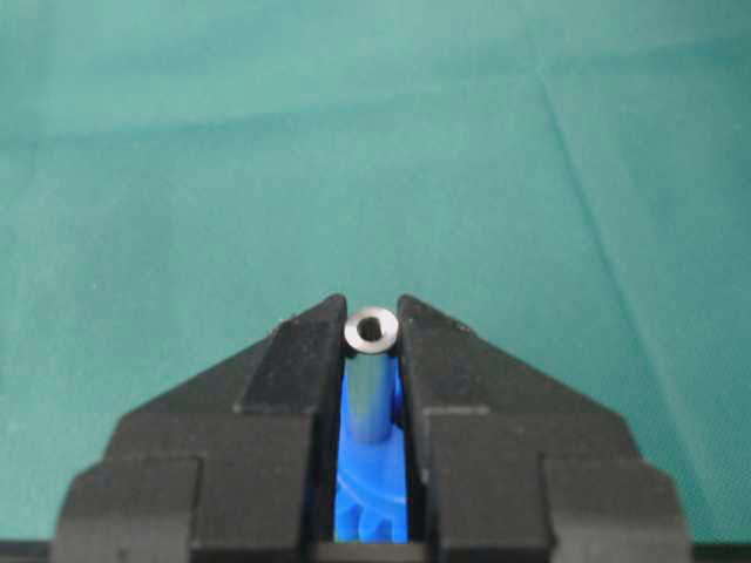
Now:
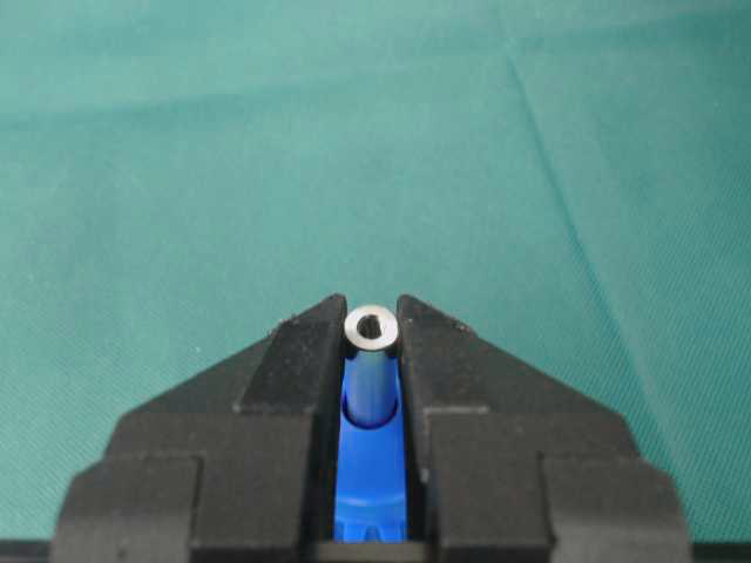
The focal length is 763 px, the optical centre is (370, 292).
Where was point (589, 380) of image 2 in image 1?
[615, 390]
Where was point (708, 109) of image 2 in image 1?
[731, 130]
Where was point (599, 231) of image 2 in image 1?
[625, 248]
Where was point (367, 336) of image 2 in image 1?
moved
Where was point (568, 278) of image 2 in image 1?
[596, 293]
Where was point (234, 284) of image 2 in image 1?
[282, 295]
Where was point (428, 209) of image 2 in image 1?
[464, 225]
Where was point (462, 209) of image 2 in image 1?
[496, 225]
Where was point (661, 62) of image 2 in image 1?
[686, 84]
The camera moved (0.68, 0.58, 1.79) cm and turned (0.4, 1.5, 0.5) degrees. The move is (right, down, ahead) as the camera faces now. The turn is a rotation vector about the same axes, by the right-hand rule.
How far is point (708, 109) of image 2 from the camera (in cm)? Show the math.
Same point in image 1: (731, 130)
Lens distortion: small
Corrected for the turn = (731, 130) rotated by (-0.4, -1.5, -0.5) degrees = (705, 134)
Disparity in y = 134 - 109 = 25 px
Pixels from centre = 134 - 292 = -158 px
Depth = (focal length × move down - pixels from centre × move ahead) / disparity = (763 × 0.58 - (-158) × 1.79) / 25 = (442.54 - (-282.82)) / 25 = 725.36 / 25 = 29.0 cm
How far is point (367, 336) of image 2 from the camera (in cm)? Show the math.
Same point in image 1: it moved, so can't triangulate
Estimated depth ≈ 14.2 cm
